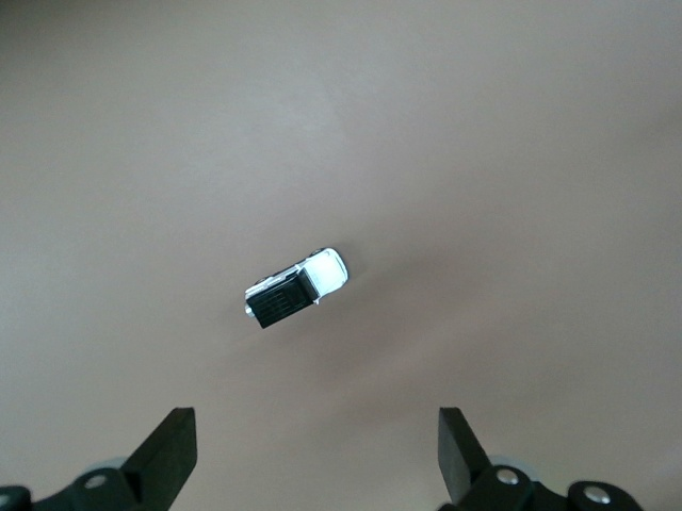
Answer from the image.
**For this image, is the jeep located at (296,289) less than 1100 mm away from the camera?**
yes

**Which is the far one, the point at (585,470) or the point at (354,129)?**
the point at (585,470)

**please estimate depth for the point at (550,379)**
578 mm

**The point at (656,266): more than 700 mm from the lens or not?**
no

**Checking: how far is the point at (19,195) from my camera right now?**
496 mm

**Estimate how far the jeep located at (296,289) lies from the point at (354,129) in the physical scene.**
204 mm

